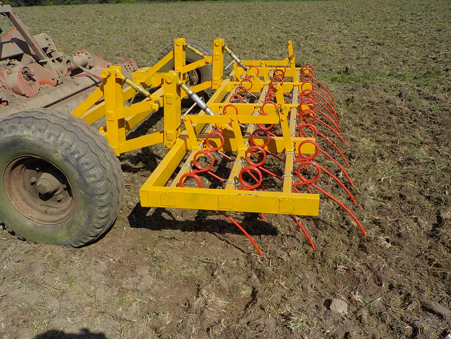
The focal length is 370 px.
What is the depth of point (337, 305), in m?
2.785
